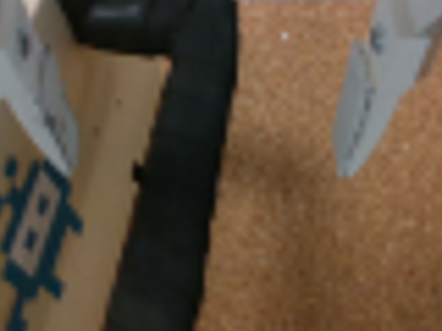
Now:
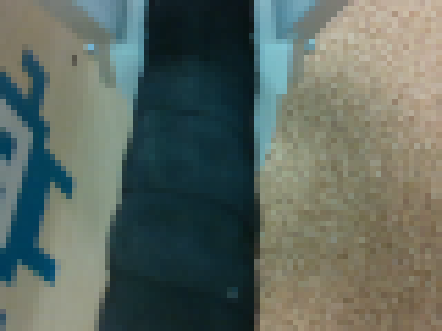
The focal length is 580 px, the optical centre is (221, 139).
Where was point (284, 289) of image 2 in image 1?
[220, 298]
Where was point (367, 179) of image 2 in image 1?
[293, 218]
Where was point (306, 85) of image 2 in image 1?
[258, 138]
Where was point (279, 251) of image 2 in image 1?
[220, 269]
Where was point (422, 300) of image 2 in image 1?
[317, 316]
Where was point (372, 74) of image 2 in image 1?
[309, 136]
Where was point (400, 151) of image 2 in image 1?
[320, 201]
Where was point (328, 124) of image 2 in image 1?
[270, 172]
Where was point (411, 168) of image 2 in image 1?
[326, 216]
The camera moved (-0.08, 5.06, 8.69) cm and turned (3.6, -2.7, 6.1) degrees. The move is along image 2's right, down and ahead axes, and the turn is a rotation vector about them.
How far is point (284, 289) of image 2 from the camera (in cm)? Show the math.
Match in image 1: (220, 298)
Lens distortion: small
Corrected for the turn = (220, 298) rotated by (-3.6, 2.7, -6.1) degrees = (267, 336)
Shift in y = 336 - 289 = 47 px
Pixels from centre = 336 - 139 = 197 px
Depth = (focal length * move down - pixels from centre * move ahead) / shift = (580 * 5.06 - 197 * 8.69) / 47 = (2934.8 - 1711.93) / 47 = 1222.87 / 47 = 26.0 cm
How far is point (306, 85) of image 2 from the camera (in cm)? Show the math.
Match in image 1: (258, 138)
Lens distortion: small
Corrected for the turn = (258, 138) rotated by (-3.6, 2.7, -6.1) degrees = (287, 169)
Shift in y = 169 - 85 = 84 px
Pixels from centre = 169 - 139 = 30 px
Depth = (focal length * move down - pixels from centre * move ahead) / shift = (580 * 5.06 - 30 * 8.69) / 84 = (2934.8 - 260.7) / 84 = 2674.1 / 84 = 31.8 cm
